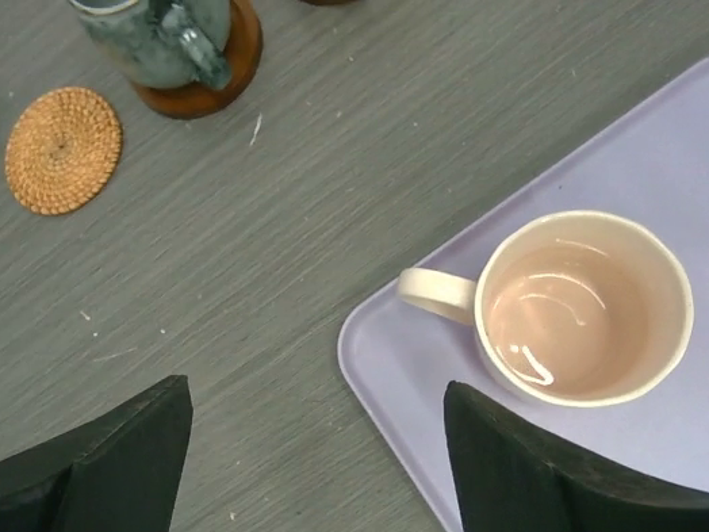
<question>What's the sideways correction so the jaws line up with the lilac rectangular tray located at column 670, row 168?</question>
<answer>right: 0.206 meters</answer>
<question>The grey-green mug — how far ahead of the fingertips along the approach axis?</question>
<answer>0.264 meters</answer>
<question>What direction, left or right, puts the gripper in line with the grey-green mug?</question>
<answer>left</answer>
<question>How much farther forward along the gripper's pointing direction is the lilac rectangular tray than the fingertips?</question>
<answer>0.187 meters</answer>
